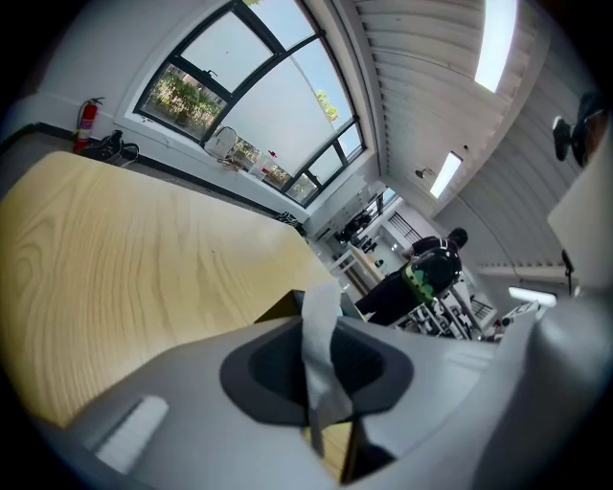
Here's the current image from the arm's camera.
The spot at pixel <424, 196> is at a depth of 2.9 metres.
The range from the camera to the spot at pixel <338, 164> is 2.9 metres.
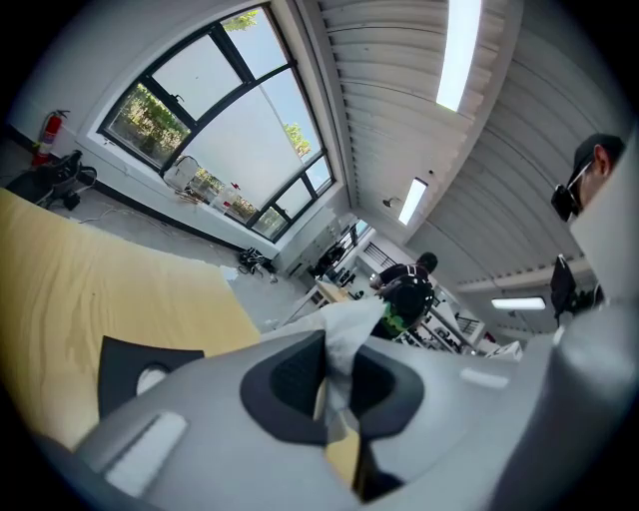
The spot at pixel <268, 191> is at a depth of 2.4 metres.
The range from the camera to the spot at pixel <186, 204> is 1.4 metres.
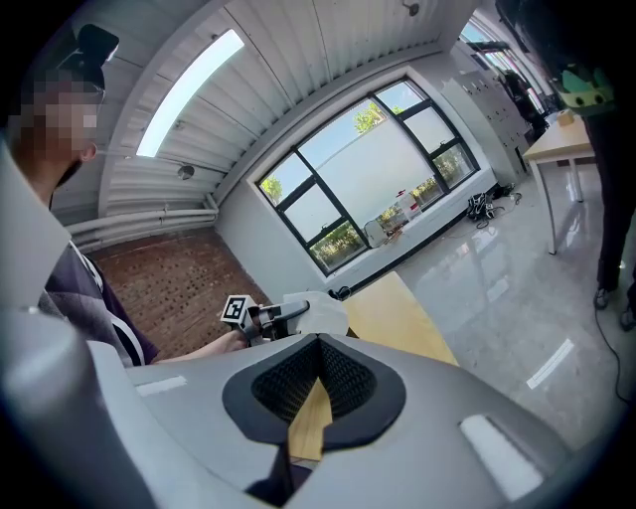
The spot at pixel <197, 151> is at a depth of 1.3 metres.
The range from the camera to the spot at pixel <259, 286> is 2.7 metres.
